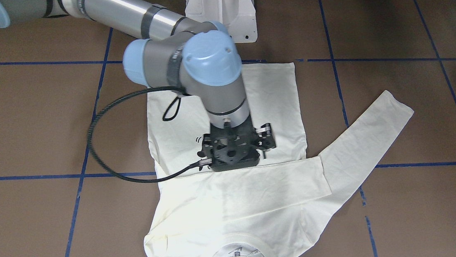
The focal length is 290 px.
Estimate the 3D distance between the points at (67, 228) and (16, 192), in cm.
18.5
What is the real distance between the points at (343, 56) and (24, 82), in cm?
108.8
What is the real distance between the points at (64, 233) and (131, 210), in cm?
17.6
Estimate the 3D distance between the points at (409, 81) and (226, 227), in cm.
80.7
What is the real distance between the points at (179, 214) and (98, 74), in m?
0.56
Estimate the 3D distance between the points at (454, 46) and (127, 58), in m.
1.18
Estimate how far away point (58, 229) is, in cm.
74.7
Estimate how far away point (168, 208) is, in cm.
77.4
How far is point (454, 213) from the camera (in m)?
0.81
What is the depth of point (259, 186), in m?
0.81
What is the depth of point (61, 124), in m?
0.88
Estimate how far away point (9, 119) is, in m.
0.87
